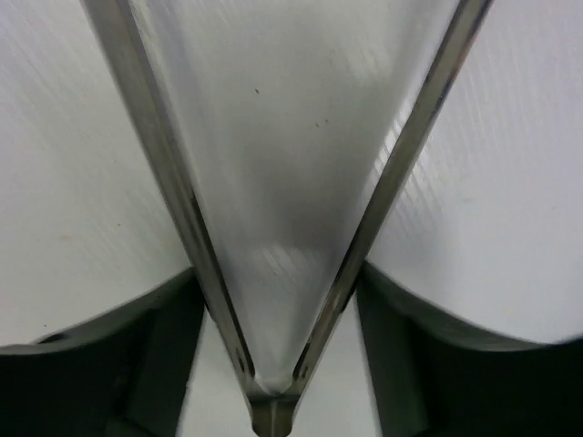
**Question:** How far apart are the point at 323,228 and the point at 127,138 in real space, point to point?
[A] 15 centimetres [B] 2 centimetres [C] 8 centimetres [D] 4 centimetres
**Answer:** C

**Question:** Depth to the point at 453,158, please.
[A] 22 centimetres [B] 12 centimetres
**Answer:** B

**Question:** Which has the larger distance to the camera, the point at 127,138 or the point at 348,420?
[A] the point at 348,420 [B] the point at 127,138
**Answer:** A

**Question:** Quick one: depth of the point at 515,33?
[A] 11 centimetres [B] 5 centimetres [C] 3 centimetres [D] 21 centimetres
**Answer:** A

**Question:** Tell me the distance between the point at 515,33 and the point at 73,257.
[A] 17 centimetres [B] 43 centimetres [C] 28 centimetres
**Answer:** A

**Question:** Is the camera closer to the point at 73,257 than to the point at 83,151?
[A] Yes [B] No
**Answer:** B

